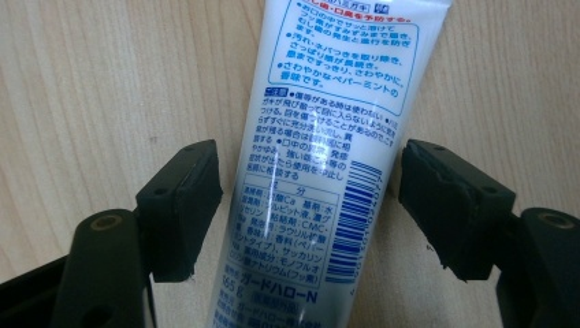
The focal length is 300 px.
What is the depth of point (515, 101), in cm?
10.7
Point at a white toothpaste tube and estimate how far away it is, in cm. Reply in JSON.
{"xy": [322, 137], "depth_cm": 8.1}
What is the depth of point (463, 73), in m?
0.107
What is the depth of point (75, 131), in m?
0.111
